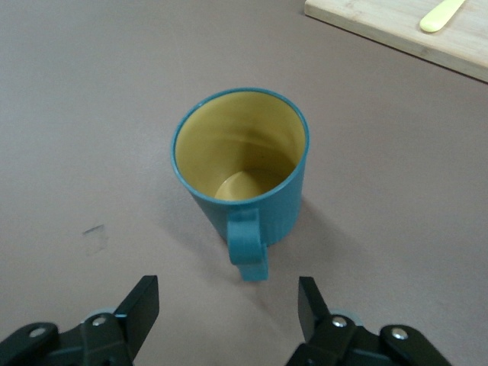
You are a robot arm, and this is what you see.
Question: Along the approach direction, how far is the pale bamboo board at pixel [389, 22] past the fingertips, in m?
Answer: 0.181 m

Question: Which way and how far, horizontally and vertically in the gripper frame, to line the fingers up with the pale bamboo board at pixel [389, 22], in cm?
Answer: Right by 16.8 cm, up by 22.9 cm

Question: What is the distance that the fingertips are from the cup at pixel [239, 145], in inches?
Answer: 4.6 in

